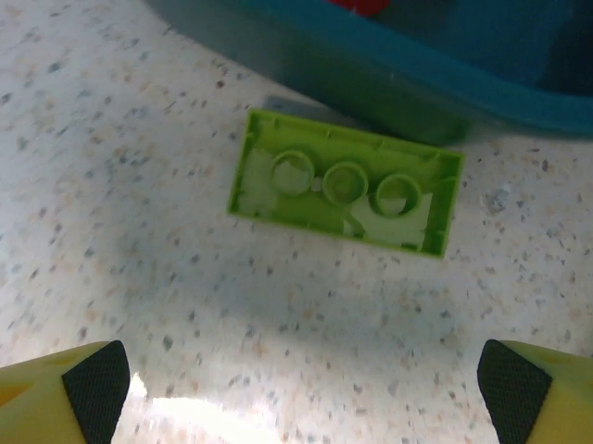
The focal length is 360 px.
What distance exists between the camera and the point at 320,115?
0.12 metres

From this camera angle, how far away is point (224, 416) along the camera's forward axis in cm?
11.7

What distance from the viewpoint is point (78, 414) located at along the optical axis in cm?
7.4

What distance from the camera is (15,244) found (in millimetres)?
117

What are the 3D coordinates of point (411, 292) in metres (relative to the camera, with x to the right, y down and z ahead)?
(0.037, 0.022, 0.117)

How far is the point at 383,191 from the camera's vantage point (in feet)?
0.36

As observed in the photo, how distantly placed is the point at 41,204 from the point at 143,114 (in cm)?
4.4

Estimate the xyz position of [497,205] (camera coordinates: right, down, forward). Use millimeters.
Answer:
(65, -7, 117)

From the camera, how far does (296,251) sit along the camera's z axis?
0.384 feet

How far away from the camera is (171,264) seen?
4.61 inches

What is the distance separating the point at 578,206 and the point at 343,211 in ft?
0.26

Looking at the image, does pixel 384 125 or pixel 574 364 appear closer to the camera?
pixel 574 364

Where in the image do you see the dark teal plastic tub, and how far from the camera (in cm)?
[398,69], 5.2 cm

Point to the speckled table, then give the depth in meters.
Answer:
(140,278), 0.117 meters

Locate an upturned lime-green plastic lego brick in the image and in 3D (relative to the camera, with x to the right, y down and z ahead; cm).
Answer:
(345, 181), at (1.4, -1.3, 10.8)

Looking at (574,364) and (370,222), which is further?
(370,222)

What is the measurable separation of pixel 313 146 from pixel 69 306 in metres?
0.09

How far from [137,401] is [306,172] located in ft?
0.30

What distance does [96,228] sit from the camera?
117 mm
